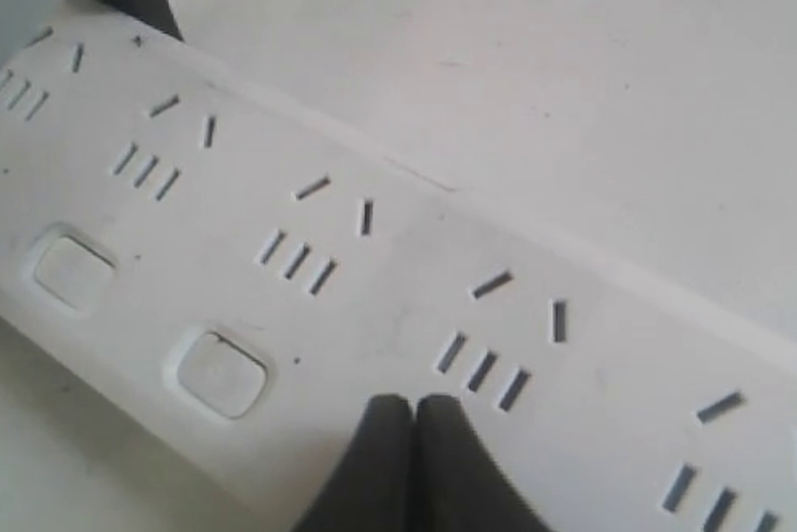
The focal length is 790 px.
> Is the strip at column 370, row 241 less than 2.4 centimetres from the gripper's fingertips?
nope
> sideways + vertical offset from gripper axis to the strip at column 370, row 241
0.4 centimetres to the left and 2.8 centimetres up
